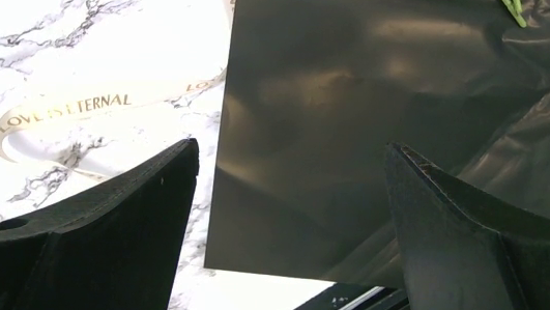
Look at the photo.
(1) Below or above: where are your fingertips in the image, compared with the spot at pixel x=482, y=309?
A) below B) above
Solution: B) above
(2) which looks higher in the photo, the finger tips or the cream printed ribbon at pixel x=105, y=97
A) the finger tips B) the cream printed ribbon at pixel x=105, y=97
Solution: B) the cream printed ribbon at pixel x=105, y=97
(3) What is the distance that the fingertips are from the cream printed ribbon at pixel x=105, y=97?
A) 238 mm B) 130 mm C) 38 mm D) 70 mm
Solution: A) 238 mm
